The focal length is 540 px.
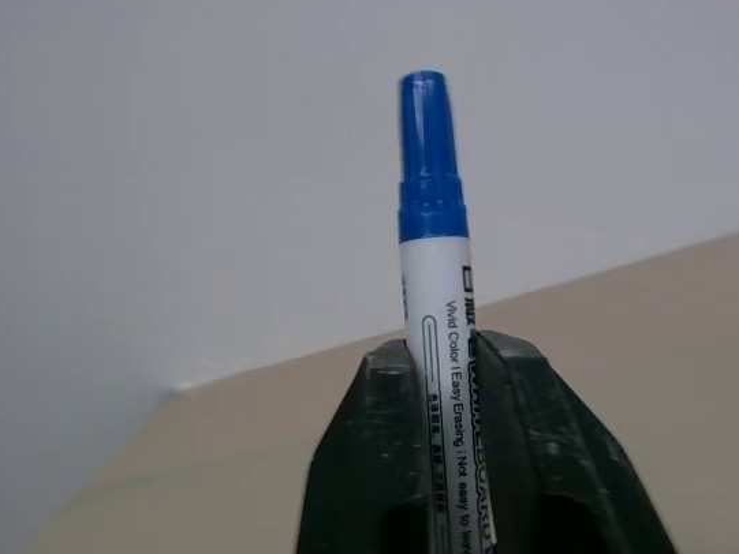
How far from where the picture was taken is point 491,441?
84 millimetres

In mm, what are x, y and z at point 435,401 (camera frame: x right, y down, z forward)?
(11, 22, 92)

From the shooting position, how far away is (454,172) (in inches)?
3.92

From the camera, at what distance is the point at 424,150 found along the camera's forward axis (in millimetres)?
99

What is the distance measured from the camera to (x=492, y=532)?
0.301 feet

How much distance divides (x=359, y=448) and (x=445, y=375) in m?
0.031

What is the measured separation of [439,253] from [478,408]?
0.028 meters

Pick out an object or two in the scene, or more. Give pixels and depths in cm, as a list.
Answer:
- blue-capped marker (436, 266): 9.5 cm

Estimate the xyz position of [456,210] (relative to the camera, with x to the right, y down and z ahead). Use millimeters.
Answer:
(16, -12, 98)

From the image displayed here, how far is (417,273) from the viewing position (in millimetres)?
96

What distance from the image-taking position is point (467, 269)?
0.097 metres

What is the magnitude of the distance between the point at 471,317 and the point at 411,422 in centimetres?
3.2

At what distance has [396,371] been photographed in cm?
7.9

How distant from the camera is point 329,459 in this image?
2.55 inches
